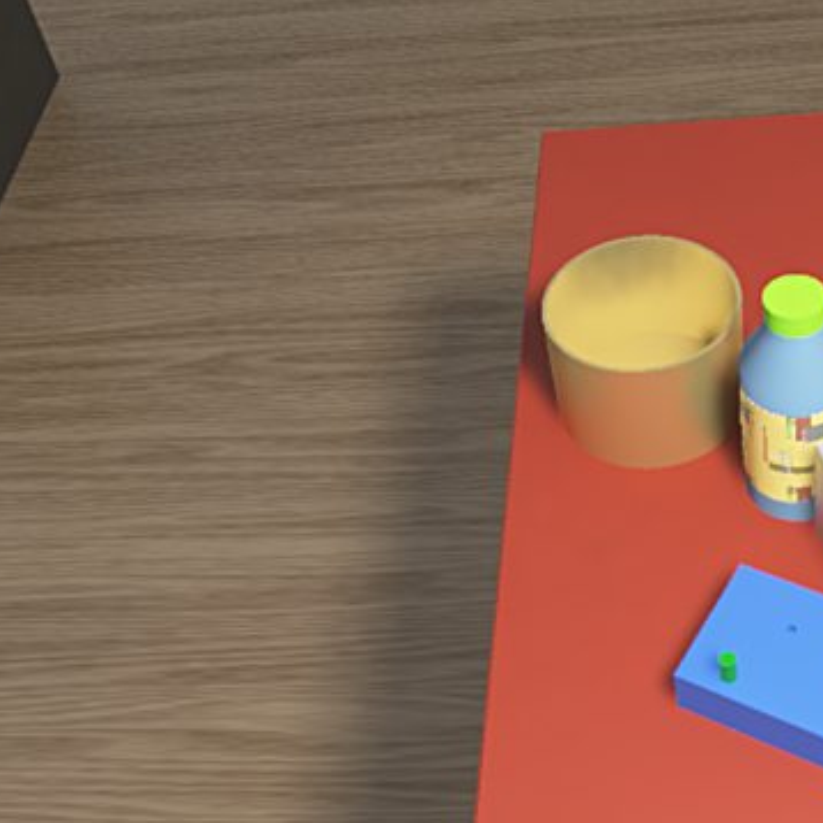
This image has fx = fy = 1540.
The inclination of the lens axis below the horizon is 45°.
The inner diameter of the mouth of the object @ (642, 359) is 10.3 cm.
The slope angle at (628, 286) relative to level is 90°.
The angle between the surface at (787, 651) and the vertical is 90°.
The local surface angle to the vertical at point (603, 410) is 0°.
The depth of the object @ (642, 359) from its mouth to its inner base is 7.2 cm.
